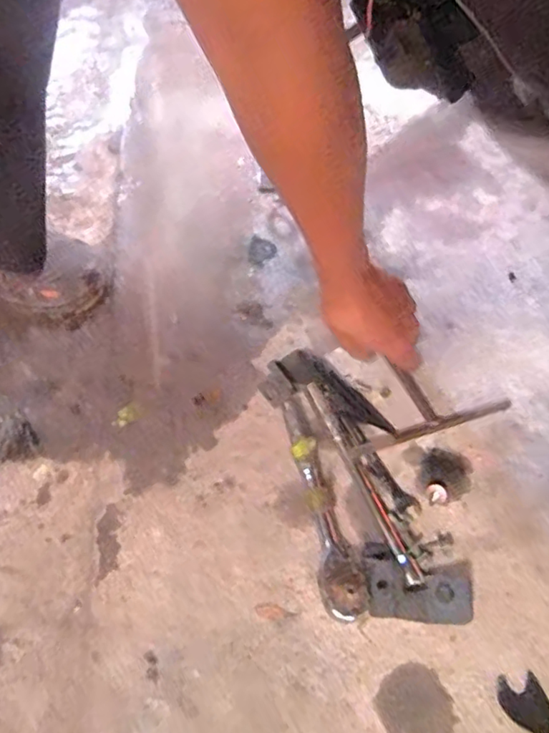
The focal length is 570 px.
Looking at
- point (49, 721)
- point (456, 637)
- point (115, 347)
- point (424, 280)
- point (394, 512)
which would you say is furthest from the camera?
point (424, 280)

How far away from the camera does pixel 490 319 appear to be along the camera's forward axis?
0.65m

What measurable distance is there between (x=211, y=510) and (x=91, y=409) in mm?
152

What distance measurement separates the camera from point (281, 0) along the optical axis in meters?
0.27

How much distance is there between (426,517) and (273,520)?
0.441 ft

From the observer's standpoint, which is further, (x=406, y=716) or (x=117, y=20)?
(x=117, y=20)

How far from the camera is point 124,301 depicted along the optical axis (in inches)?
24.41

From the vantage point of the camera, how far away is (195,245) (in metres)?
0.69

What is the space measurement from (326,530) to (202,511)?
0.10 meters

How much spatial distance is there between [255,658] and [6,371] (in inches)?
14.16

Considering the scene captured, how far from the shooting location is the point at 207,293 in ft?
2.10

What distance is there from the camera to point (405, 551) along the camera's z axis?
18.65 inches

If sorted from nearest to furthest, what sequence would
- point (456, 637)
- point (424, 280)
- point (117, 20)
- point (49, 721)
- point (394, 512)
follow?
point (49, 721)
point (456, 637)
point (394, 512)
point (424, 280)
point (117, 20)

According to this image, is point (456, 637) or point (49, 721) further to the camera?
point (456, 637)

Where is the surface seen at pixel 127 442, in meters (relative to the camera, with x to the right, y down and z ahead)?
(-0.133, 0.068, 0.513)

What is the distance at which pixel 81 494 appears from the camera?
1.601 ft

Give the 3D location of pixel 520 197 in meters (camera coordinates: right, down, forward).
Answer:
(0.359, -0.247, 0.825)

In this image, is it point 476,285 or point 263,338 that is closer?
point 263,338

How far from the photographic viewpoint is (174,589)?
446mm

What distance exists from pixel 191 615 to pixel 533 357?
44.0cm

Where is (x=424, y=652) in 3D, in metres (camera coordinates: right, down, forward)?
(0.113, 0.215, 0.443)

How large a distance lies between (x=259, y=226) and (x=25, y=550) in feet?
1.49

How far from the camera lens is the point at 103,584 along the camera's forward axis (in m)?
0.44
